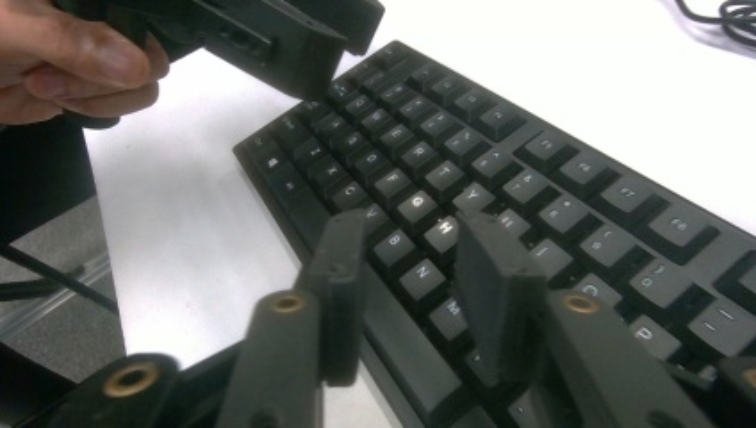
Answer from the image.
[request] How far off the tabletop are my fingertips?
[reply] 60 mm
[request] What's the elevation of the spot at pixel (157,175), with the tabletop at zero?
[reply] 0 mm
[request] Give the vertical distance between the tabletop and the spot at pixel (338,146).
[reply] 20 mm
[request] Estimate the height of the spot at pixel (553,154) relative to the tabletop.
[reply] 23 mm
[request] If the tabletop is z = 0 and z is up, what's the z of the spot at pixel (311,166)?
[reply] 19 mm
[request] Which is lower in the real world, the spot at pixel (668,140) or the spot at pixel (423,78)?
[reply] the spot at pixel (668,140)
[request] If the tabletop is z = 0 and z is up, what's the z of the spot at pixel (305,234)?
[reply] 17 mm
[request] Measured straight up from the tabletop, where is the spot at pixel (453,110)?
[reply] 19 mm
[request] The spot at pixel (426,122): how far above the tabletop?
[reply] 22 mm
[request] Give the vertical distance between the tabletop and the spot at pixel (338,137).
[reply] 19 mm
